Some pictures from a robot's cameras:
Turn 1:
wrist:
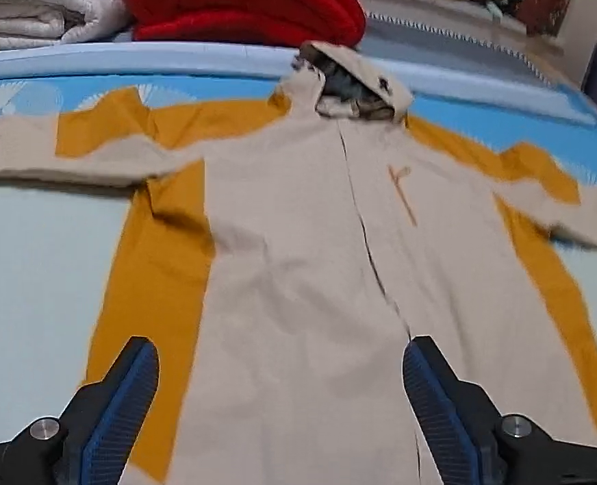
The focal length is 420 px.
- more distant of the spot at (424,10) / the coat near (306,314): the spot at (424,10)
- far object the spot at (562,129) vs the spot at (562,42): the spot at (562,42)
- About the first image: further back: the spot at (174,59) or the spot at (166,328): the spot at (174,59)
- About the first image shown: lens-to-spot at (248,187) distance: 21.2 inches
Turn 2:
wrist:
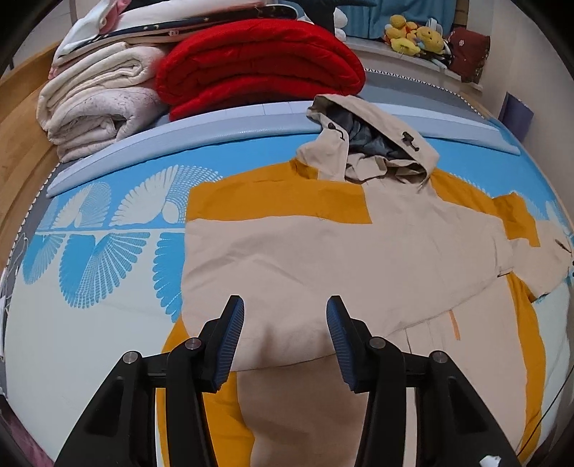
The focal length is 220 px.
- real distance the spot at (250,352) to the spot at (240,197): 7.7 inches
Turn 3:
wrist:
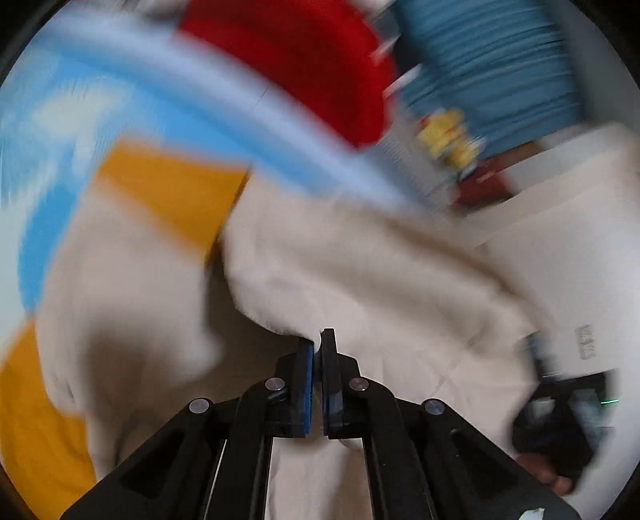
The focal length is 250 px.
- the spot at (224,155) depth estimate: 12.4 inches
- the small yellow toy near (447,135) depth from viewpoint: 41.3 inches
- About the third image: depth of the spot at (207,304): 7.6 inches
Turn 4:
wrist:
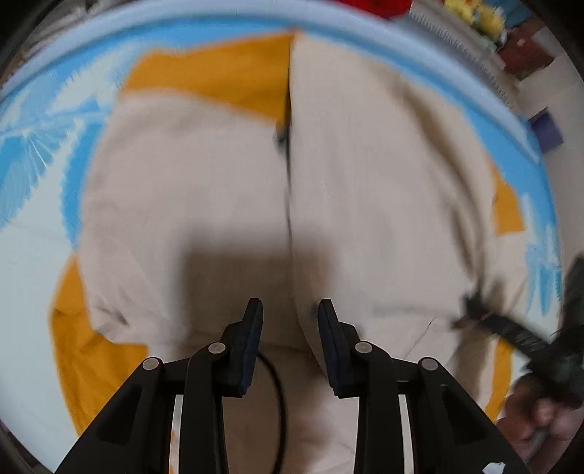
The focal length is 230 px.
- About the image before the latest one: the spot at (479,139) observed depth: 56.8 inches
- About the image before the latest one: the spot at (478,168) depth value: 46.3 inches
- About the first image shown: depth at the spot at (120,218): 19.3 inches
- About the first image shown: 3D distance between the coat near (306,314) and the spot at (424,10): 54.6 inches
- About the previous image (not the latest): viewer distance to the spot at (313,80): 17.0 inches
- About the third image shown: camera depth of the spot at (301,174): 17.4 inches
